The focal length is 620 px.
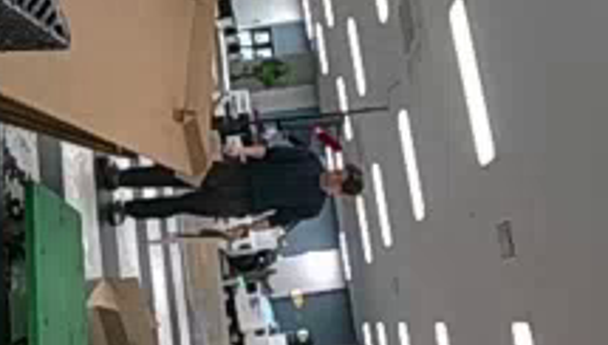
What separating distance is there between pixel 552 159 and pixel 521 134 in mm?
439

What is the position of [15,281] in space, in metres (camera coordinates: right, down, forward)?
(-1.200, 0.455, 2.505)

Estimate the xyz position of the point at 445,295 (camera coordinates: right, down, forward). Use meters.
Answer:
(1.378, 1.207, 5.942)

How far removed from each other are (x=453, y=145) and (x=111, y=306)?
3.226 m

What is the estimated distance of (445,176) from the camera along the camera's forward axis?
5.532 metres

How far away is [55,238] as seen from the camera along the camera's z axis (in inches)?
100.26

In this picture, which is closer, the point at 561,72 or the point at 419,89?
the point at 561,72

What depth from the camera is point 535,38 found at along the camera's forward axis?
3.557 metres

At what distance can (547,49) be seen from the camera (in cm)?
343.9

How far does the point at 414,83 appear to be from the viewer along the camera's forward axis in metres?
6.140

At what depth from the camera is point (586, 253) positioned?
3.224 meters

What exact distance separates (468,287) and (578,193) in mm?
2134

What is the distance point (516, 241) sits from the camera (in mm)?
4122

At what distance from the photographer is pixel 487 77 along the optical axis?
170.43 inches

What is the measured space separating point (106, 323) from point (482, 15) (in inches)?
124.59

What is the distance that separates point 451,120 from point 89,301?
335.4 centimetres

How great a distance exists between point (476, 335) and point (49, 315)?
12.353 ft

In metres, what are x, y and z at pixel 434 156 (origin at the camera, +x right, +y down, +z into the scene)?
(1.212, -0.136, 5.785)

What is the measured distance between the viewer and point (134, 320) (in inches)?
133.98
